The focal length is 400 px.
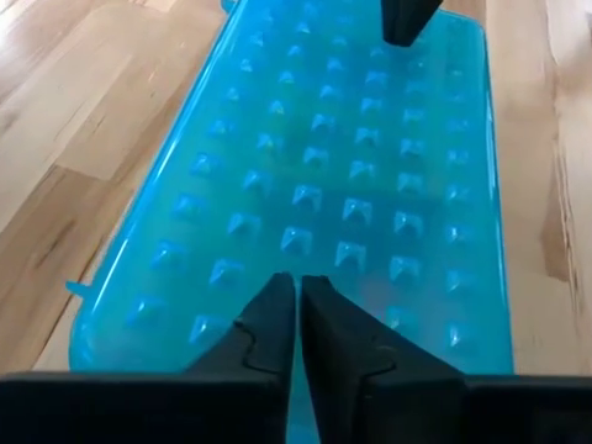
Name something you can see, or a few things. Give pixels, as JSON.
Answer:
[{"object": "studded lid", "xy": [324, 234]}]

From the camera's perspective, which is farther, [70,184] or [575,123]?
[575,123]

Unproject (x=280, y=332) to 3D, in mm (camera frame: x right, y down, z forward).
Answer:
(-3, 20, 71)

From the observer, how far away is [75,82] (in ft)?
0.656

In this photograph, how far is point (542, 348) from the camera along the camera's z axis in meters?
0.173

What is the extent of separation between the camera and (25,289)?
0.475 ft

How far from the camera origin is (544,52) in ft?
0.944

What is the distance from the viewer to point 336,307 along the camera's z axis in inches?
3.28

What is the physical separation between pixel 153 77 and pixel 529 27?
269mm

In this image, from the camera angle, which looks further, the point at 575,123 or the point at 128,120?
the point at 575,123

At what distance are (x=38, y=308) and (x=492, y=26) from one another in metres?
0.330

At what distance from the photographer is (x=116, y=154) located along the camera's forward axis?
0.597 ft

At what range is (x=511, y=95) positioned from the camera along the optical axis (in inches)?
10.12

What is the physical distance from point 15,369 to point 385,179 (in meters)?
0.146

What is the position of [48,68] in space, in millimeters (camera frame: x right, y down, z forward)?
(-131, -81, 201)

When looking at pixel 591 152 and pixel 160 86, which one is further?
pixel 591 152

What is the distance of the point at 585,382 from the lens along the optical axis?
3.8cm

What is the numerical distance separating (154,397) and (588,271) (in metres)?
0.224
